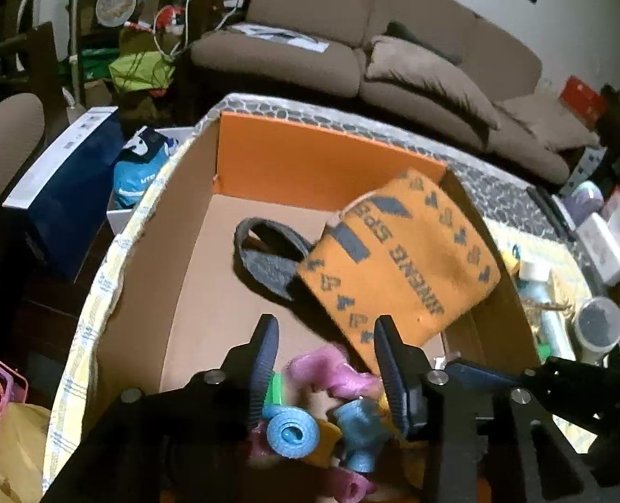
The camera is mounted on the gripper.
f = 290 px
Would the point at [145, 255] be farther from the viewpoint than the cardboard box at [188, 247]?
No.
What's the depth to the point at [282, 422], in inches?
4.9 inches.
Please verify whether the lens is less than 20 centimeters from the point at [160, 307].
Yes.
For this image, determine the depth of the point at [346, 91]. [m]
0.853 meters.
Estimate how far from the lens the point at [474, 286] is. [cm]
18.3 centimeters.
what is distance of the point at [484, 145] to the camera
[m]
0.933 meters.
